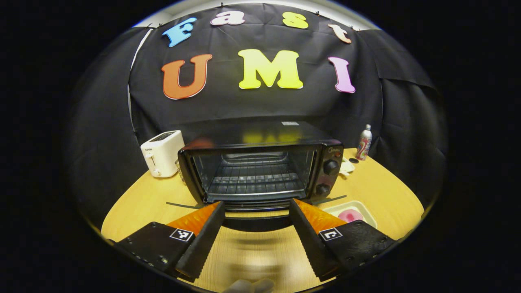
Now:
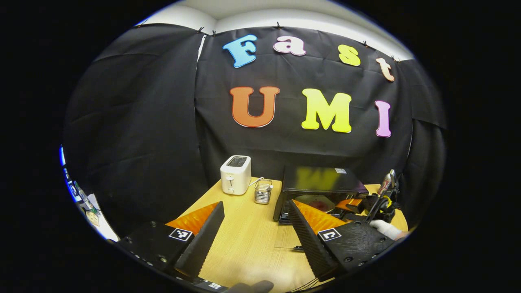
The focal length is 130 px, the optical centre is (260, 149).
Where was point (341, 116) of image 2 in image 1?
[287, 72]
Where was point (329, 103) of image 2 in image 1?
[270, 60]
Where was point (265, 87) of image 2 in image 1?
[196, 56]
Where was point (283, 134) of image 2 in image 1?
[219, 99]
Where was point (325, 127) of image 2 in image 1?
[269, 84]
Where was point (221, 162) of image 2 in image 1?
hidden
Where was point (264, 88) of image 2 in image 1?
[195, 58]
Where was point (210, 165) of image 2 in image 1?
hidden
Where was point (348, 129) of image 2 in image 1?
[299, 85]
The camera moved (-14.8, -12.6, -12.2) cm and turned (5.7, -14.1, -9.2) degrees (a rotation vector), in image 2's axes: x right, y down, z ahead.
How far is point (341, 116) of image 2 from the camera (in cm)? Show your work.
Match in image 1: (287, 72)
Lens distortion: too large to triangulate
Depth by eye ≈ 64.9 cm
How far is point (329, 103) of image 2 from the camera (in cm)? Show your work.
Match in image 1: (270, 60)
Lens distortion: too large to triangulate
Depth by eye ≈ 64.5 cm
